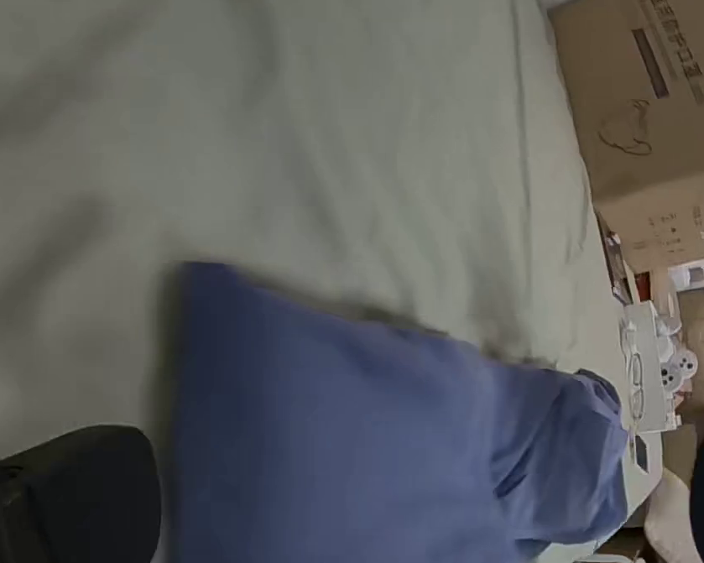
Q: How far does the spot at pixel <12, 299> lie from the point of view of this shot? Use m. Round it.
A: It's roughly 0.13 metres from the lens.
Q: Tell me the distance between the camera and the spot at pixel <466, 314>. Use m. Round it.
A: Depth: 0.34 metres.
Q: In terms of distance from the camera, by what margin does the spot at pixel <448, 502> exceed the spot at pixel <42, 247>? Use m. Round it.
A: I'd say 0.11 metres.
Q: What depth does the camera see the spot at pixel <444, 330> at? Use m. Round it.
A: It's roughly 0.32 metres from the lens.
Q: Work out whether the spot at pixel <617, 90> or the spot at pixel <301, 266> is the more distant one.
A: The farther one is the spot at pixel <617, 90>.
Q: Measure how far the spot at pixel <12, 299> and the spot at pixel <466, 314> are from each other. Use m. Round it.
A: It's about 0.29 metres.
